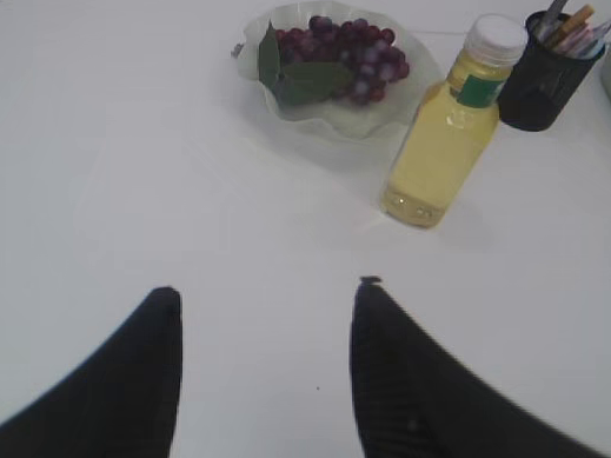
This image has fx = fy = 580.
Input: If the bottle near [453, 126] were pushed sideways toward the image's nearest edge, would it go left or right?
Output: right
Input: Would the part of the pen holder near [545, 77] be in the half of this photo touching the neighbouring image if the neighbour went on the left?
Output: no
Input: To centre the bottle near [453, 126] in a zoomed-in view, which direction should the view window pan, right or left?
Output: right
